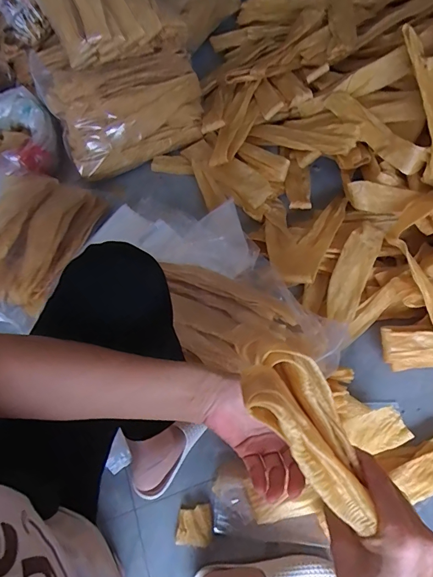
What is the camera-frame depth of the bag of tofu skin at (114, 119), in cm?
106.0
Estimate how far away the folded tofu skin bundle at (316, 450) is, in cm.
27.6
